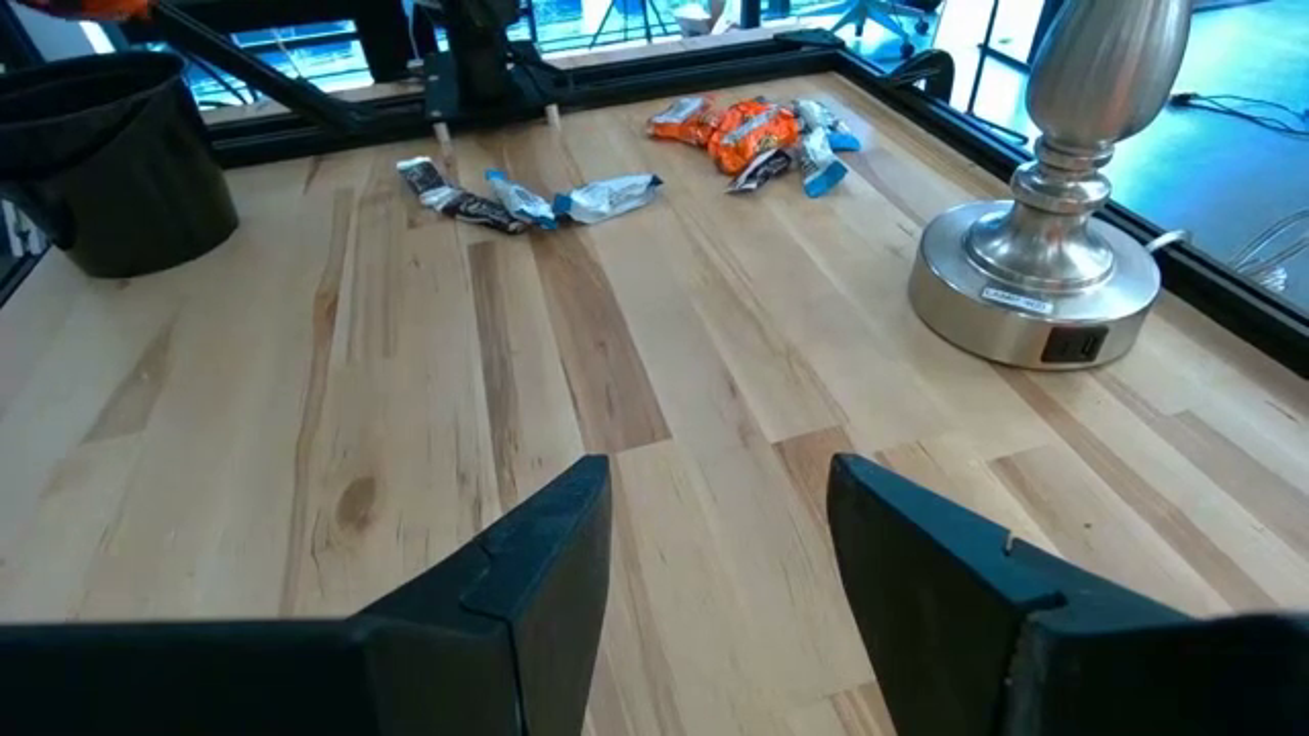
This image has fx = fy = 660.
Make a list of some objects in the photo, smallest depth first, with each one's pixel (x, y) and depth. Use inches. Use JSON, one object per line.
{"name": "silver metal lamp", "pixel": [1033, 279], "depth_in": 13.9}
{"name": "black bucket", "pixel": [109, 156], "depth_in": 16.7}
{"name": "blue silver candy wrapper", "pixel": [520, 201], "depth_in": 19.4}
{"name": "blue silver candy wrapper", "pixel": [598, 201], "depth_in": 19.6}
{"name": "blue silver candy wrapper", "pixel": [823, 168], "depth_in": 20.5}
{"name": "black candy wrapper", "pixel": [770, 164], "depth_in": 20.8}
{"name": "black candy wrapper", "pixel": [432, 189], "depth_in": 21.3}
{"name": "orange candy wrapper", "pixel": [747, 129], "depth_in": 21.5}
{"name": "blue silver candy wrapper", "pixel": [813, 113], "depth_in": 23.1}
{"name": "orange candy wrapper", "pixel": [692, 121], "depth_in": 23.4}

